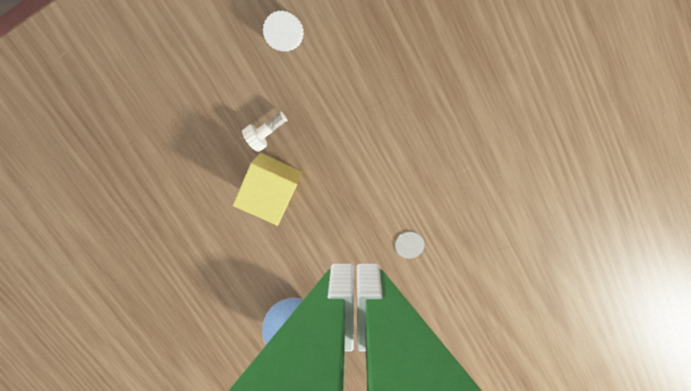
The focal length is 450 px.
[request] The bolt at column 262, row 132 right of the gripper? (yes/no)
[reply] No
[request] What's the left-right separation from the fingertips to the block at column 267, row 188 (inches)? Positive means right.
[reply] -2.4
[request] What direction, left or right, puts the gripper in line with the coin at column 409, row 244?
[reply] right
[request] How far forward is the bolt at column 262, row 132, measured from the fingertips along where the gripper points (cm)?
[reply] 18.9
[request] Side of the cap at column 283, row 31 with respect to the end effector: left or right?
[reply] left
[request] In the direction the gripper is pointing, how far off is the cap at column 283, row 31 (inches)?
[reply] 7.3
